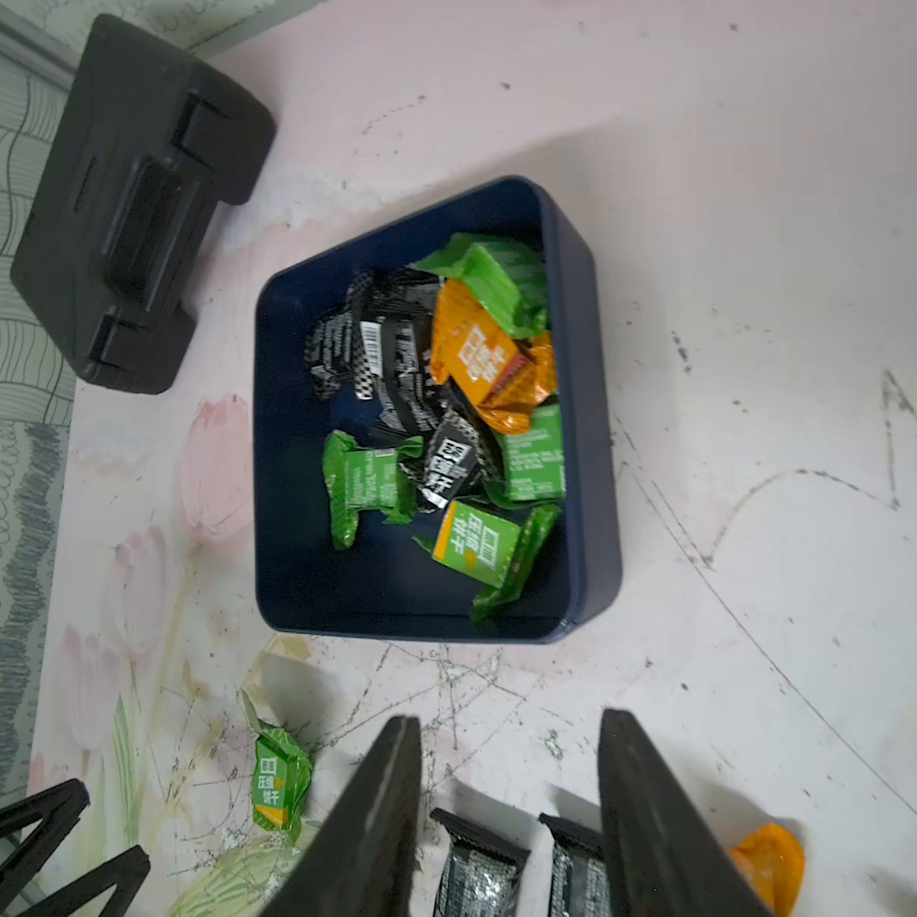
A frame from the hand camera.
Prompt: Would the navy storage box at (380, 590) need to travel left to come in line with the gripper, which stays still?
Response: No.

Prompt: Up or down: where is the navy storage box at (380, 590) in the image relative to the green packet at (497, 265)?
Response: Down.

